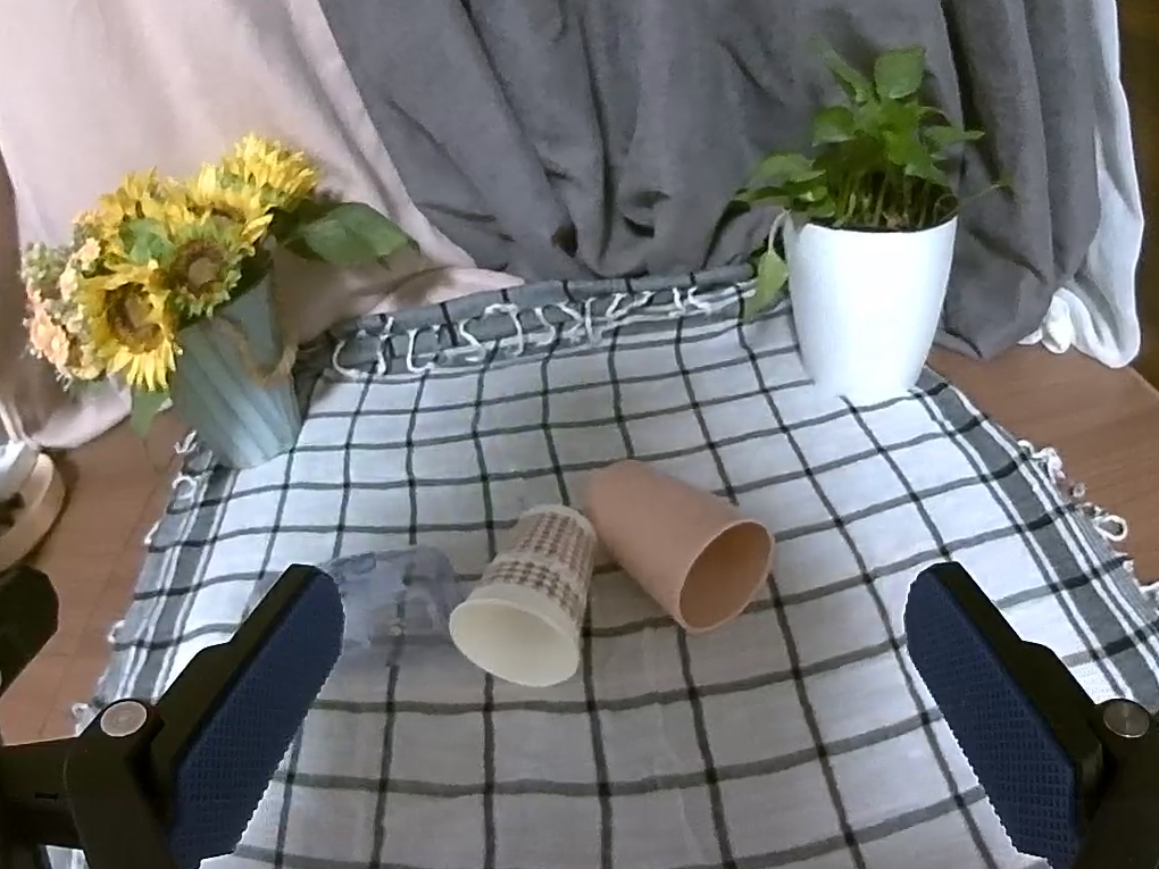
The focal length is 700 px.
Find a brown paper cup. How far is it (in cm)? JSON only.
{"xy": [678, 556], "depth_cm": 36.0}
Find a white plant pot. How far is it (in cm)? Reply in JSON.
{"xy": [868, 294], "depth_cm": 49.1}
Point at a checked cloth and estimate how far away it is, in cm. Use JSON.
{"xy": [723, 843], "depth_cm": 27.4}
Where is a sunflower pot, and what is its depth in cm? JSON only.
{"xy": [230, 386], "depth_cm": 52.3}
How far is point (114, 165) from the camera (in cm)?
51.9
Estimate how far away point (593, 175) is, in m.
0.623
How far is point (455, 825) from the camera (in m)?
0.294
